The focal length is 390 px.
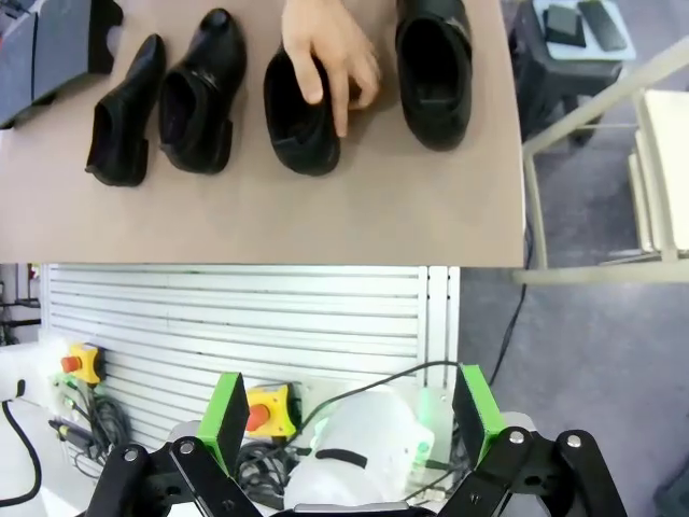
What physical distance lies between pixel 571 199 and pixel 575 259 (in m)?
0.201

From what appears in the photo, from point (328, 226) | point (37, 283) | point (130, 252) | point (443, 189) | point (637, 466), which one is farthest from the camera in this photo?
point (37, 283)

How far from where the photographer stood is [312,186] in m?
0.476

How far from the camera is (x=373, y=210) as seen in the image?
0.456m

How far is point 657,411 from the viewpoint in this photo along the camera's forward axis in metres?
1.067

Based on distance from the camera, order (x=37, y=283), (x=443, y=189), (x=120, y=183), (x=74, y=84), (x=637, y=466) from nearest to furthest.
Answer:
1. (x=443, y=189)
2. (x=120, y=183)
3. (x=74, y=84)
4. (x=637, y=466)
5. (x=37, y=283)

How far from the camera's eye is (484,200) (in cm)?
42.0

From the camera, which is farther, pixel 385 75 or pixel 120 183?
pixel 120 183

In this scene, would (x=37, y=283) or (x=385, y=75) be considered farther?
(x=37, y=283)

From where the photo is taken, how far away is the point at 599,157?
3.695 feet

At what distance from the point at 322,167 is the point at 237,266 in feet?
0.960

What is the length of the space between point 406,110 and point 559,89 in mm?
770

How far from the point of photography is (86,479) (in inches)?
31.85

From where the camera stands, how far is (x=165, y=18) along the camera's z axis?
553 millimetres

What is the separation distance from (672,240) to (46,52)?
4.200 ft

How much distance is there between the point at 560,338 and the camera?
1196mm

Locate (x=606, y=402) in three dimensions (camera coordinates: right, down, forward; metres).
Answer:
(0.946, 0.494, 1.138)

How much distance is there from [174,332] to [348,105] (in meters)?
0.533

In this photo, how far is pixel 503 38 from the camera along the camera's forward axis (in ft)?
1.329

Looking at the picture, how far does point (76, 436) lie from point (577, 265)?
62.43 inches

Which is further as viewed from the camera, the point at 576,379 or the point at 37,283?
the point at 37,283

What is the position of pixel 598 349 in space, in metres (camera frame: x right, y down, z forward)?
(0.885, 0.293, 1.154)

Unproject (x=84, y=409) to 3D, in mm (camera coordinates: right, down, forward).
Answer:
(-636, 349, 756)
